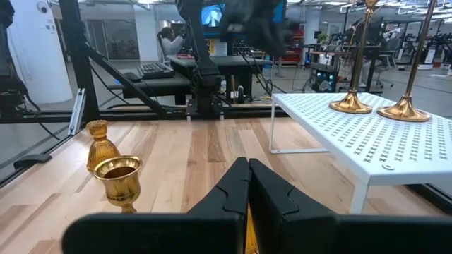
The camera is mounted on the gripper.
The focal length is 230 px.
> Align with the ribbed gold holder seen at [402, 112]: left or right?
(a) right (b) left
a
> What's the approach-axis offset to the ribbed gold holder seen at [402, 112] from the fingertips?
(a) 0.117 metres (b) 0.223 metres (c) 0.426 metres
b
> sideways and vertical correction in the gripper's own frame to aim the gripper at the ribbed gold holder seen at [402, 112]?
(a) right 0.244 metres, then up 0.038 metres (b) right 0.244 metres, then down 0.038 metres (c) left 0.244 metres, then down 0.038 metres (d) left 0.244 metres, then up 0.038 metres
b
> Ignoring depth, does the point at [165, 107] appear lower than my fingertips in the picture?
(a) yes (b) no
b
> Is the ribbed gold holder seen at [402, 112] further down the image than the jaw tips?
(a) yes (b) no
b
